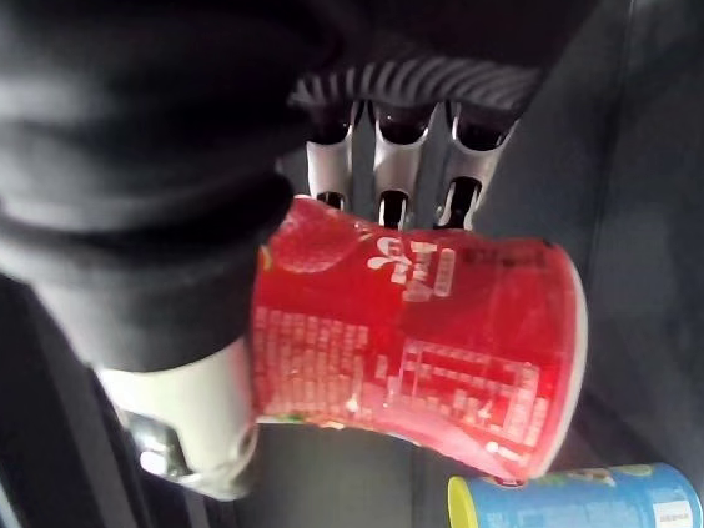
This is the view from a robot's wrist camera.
i need the depth for the spot at pixel (209, 341)
In inches, please. Answer in JSON. -> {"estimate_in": 2.5}
Locate the blue can with one point. Answer in JSON. -> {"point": [581, 523]}
Quick one: depth of the red can at (420, 350)? In inches, please. Answer in JSON. -> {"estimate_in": 3.5}
